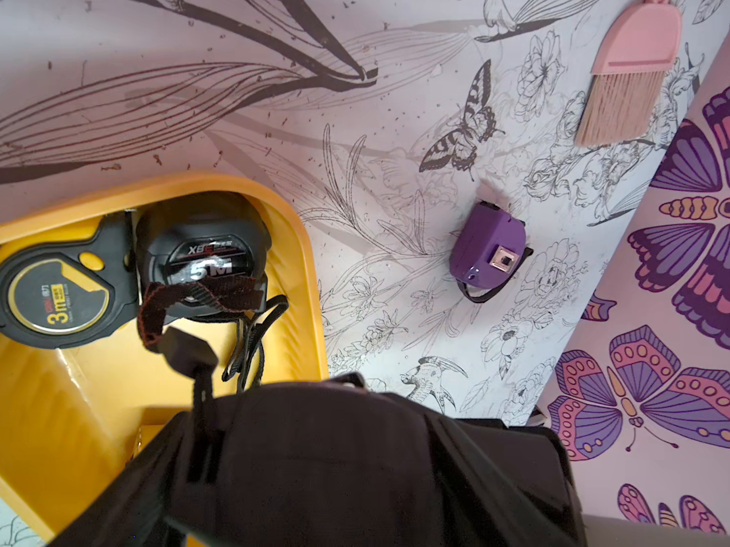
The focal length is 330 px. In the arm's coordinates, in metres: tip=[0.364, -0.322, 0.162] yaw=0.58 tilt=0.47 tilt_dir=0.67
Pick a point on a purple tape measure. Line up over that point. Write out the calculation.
Purple tape measure: at (486, 251)
Where the gripper would land: (232, 271)
Error right in the image: about 0.222 m
Error up in the image: about -0.041 m (as if seen from straight overhead; perspective puts the point's pixel above the landing spot)
Image right, in the arm's axes = (cos(yaw), sin(yaw)) = (cos(0.58), sin(0.58)) = (0.836, 0.548)
Image up, in the arm's axes = (-sin(yaw), cos(yaw)) = (-0.548, 0.836)
Move = error right * image right + error up * image up = 0.222 * (0.836, 0.548) + (-0.041) * (-0.548, 0.836) = (0.208, 0.087) m
Target = tip + move = (0.364, -0.322) + (0.208, 0.087) = (0.572, -0.235) m
Length of the move = sqrt(0.208^2 + 0.087^2) = 0.225 m
Lined up before moving (within 0.02 m)? 0.225 >= 0.02, so no
